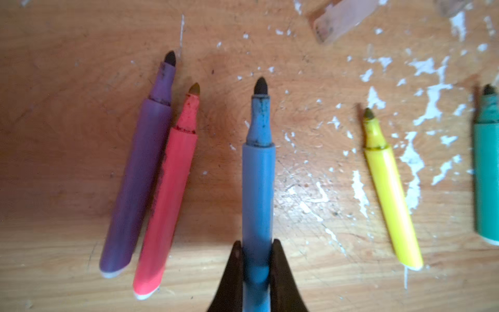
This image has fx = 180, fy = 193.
What does the yellow pen at pixel column 378, row 151 measure lengthwise? A rough figure will do. Tell me briefly.

It's about 0.12 metres long.

Which one is closer up, the blue pen at pixel column 258, row 148 or the slim orange felt-tip marker at pixel column 175, row 167? Tell me briefly.

The blue pen is closer.

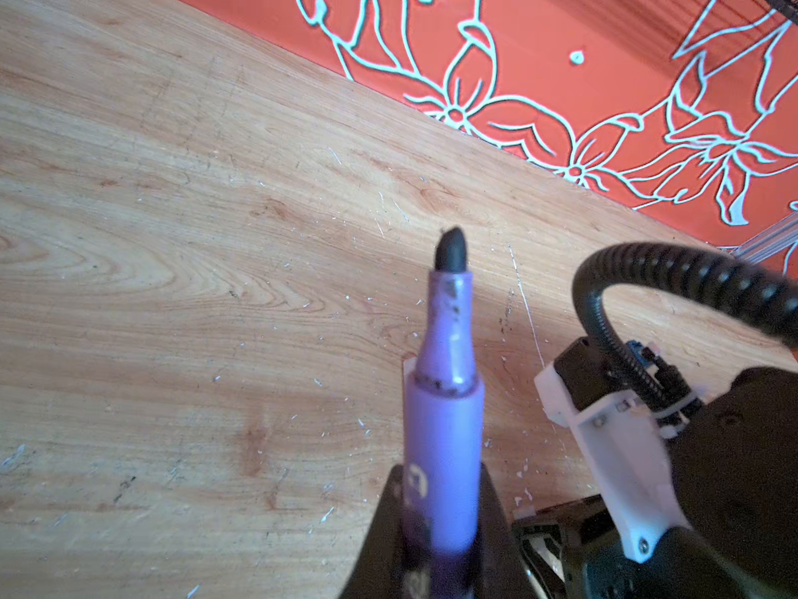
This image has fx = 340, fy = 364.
What does the purple pen measure lengthwise? A rough figure will do. Tell me briefly.

It's about 0.06 metres long.

